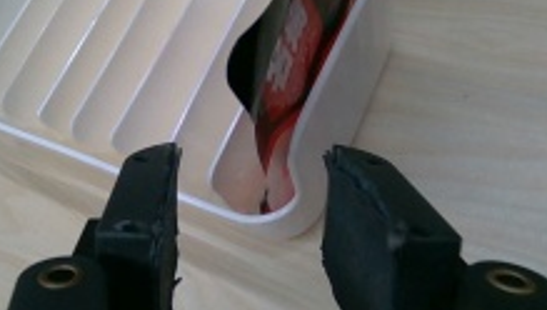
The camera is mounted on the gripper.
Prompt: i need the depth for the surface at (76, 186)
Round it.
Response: 31cm

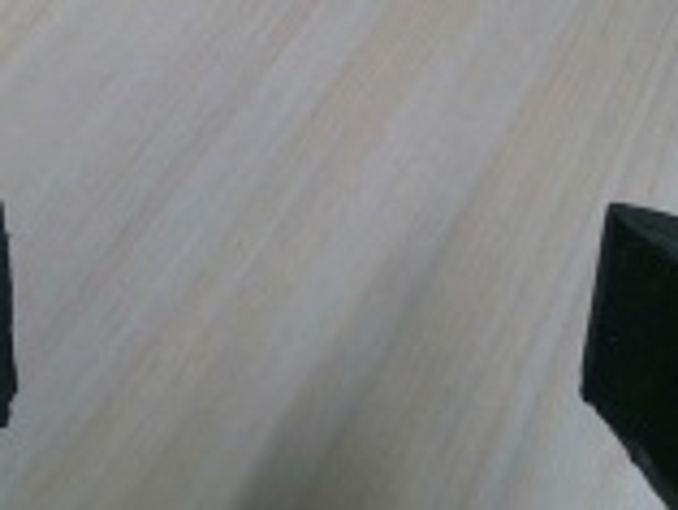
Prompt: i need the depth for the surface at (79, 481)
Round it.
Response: 14cm

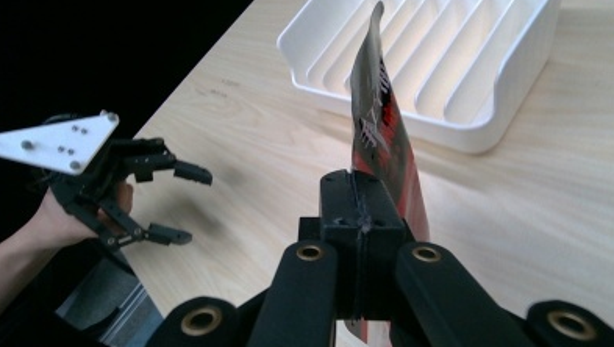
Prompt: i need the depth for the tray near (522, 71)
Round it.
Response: 25cm

